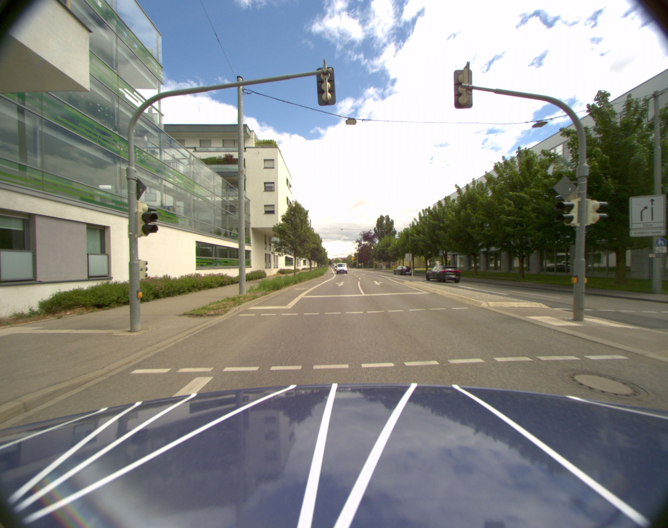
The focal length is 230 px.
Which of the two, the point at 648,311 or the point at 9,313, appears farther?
the point at 648,311

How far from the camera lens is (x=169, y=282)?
1256 cm

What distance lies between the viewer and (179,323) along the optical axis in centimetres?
714

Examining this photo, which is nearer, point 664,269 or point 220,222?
point 664,269

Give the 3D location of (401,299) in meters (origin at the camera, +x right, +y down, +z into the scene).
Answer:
(2.93, 1.48, 10.42)

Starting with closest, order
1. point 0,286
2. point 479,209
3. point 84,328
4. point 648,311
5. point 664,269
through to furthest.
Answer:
point 84,328
point 0,286
point 648,311
point 664,269
point 479,209

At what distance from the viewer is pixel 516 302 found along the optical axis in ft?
27.7

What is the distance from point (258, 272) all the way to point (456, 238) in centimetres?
2513

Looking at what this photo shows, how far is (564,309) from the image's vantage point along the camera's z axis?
8192mm

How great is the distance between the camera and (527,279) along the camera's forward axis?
20.8 metres

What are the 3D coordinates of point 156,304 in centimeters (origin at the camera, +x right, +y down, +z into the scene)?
(-809, 173, 1062)

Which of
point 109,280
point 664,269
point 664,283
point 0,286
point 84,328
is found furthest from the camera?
point 664,269

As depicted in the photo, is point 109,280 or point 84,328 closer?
point 84,328

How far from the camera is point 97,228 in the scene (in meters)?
9.95

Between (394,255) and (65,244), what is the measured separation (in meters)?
58.1

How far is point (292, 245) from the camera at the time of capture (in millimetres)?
21642

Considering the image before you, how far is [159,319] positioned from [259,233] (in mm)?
25971

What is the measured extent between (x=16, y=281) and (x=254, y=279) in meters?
18.1

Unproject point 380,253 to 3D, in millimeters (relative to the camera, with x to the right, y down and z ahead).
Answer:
(13654, -3882, 71583)

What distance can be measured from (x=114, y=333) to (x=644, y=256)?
32709mm

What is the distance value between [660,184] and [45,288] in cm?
2827

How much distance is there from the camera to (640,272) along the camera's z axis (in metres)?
18.7

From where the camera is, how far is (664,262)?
1891 cm
